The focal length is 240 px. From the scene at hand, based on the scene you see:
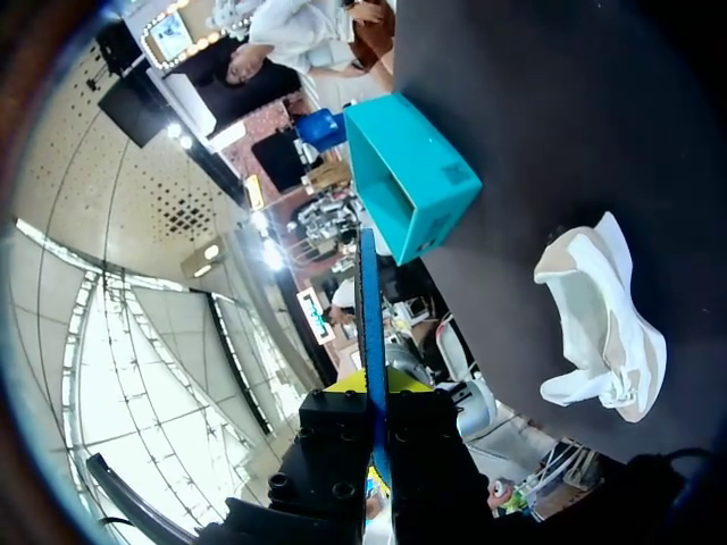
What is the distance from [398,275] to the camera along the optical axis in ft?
6.228

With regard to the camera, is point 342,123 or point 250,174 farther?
point 250,174

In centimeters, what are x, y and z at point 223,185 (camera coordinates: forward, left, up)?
(528.3, 437.1, 262.5)

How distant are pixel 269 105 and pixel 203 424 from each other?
7832 millimetres

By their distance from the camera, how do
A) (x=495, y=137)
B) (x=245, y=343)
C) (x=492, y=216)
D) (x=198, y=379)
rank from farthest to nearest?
(x=245, y=343) > (x=198, y=379) > (x=492, y=216) > (x=495, y=137)

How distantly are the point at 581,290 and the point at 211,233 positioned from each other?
291.09 inches

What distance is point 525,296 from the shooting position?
1.351 ft

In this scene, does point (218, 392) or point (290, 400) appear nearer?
point (218, 392)

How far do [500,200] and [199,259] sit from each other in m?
7.280

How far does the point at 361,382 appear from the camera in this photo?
0.341 ft

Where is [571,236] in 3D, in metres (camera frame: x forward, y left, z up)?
(0.180, -0.193, 0.043)

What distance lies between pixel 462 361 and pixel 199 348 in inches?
229.31

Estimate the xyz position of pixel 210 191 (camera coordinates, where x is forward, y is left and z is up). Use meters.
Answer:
(5.093, 4.674, 2.442)

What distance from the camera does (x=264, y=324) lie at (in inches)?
252.47

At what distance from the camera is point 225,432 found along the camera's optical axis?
12.013 feet

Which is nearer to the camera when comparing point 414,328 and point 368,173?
point 368,173

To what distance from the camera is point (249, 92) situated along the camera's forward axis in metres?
3.969

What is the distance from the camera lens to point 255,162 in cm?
553.8

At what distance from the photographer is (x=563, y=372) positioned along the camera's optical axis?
0.354m

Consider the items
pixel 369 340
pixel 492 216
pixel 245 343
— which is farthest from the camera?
pixel 245 343

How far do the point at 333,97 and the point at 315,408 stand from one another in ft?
14.562

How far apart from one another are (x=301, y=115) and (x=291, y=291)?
536.9 cm

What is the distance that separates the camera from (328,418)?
73 millimetres
